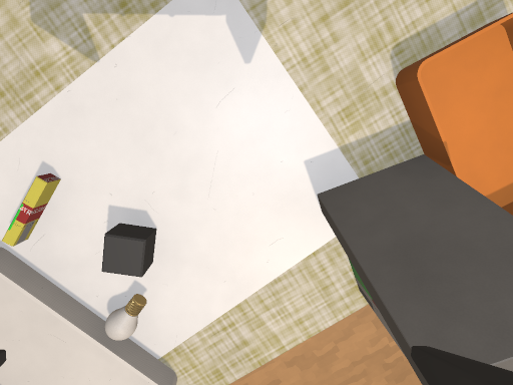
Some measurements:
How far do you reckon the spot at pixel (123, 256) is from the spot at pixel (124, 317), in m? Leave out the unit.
0.063
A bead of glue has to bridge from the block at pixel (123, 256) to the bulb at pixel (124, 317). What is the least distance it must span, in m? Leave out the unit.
0.028
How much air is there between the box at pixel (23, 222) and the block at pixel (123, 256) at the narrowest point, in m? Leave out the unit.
0.061
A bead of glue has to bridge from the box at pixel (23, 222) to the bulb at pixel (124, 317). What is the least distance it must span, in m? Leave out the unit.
0.098
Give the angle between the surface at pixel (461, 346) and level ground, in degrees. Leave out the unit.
68
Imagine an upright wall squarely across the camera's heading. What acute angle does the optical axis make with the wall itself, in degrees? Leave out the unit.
11
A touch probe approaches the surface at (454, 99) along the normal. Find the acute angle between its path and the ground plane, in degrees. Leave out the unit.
90
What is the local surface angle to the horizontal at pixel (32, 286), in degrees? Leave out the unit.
90
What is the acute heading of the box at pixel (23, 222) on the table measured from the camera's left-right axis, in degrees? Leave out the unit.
57
